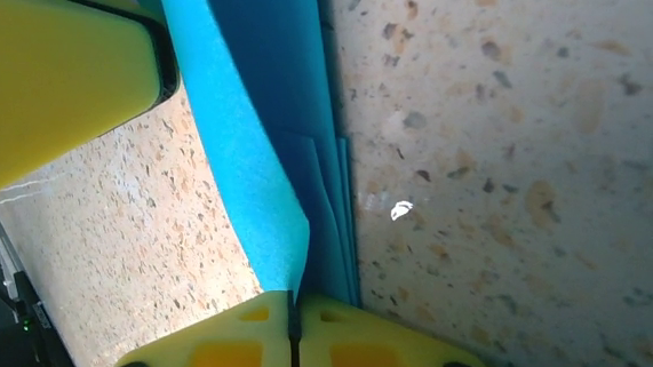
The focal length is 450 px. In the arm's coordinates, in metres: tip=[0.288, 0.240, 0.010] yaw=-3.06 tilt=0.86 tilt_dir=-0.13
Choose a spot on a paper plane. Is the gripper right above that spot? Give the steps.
Paper plane: pixel (253, 41)
Spot straight below the gripper: (310, 306)
Gap right in the image ~ -0.004 m
Gap up in the image ~ 0.056 m
Image right, in the arm's axes = (cos(yaw), sin(yaw)) = (cos(-3.06), sin(-3.06)) = (-0.997, -0.082)
Image up, in the arm's axes = (-sin(yaw), cos(yaw)) = (0.082, -0.997)
Move = gap right * image right + gap up * image up = -0.004 * (-0.997, -0.082) + 0.056 * (0.082, -0.997) = (0.009, -0.056) m
Goal = tip + move = (0.288, 0.240) + (0.009, -0.056) = (0.297, 0.184) m
Length of the move = sqrt(0.009**2 + (-0.056)**2) = 0.057 m
Lined up (within 0.02 m)? 0.057 >= 0.02, so no
